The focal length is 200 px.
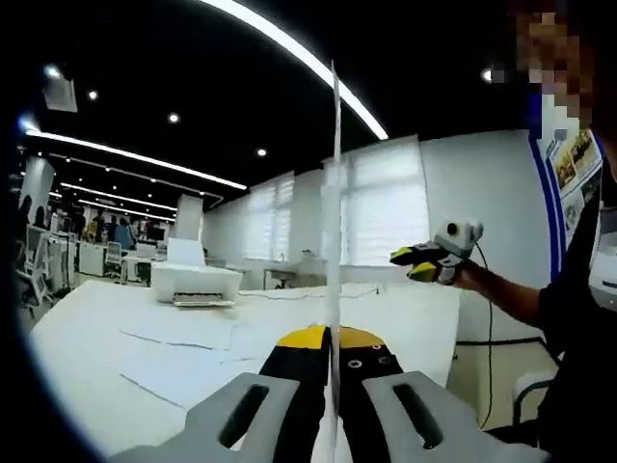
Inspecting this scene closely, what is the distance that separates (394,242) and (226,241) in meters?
4.72

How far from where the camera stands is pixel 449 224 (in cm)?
32.4

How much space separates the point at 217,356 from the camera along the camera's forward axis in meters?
0.32

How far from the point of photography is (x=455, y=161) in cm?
208.1

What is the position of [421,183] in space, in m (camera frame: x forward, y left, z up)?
(2.359, -1.229, 0.619)

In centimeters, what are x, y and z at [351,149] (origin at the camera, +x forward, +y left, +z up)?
(317.0, -42.1, 135.8)

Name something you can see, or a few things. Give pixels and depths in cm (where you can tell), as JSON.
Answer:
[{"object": "long white table", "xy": [406, 319], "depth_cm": 68.8}, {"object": "desk", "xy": [87, 337]}, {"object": "boxy white printer", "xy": [197, 281], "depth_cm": 70.6}]

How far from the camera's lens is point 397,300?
108.6cm

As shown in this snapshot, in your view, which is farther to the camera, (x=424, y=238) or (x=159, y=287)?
(x=424, y=238)

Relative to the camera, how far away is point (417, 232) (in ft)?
7.57

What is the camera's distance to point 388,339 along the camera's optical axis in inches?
19.90

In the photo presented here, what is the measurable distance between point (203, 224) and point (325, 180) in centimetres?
571.4

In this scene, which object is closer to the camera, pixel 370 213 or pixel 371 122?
pixel 371 122

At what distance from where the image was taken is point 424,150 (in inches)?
93.48

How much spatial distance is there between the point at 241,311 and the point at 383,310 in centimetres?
62.5

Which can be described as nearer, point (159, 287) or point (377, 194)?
point (159, 287)

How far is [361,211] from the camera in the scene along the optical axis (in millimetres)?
2875

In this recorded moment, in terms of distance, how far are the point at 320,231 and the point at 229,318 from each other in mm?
2709
